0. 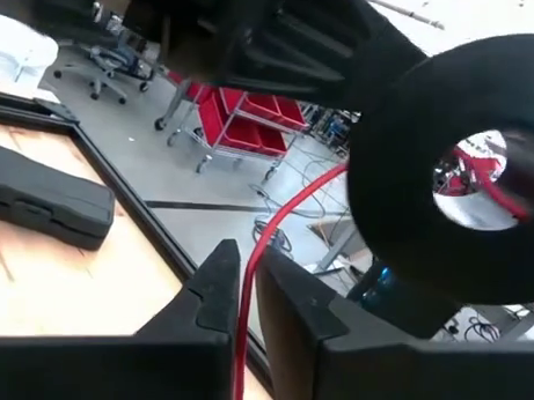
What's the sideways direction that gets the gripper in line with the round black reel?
right
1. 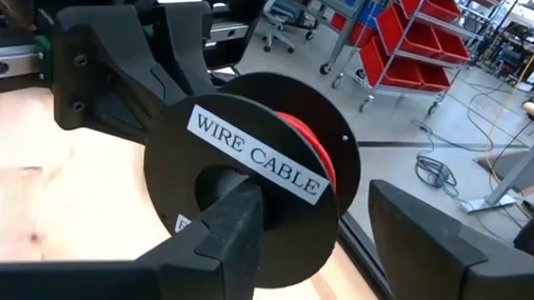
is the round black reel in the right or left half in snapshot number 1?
left
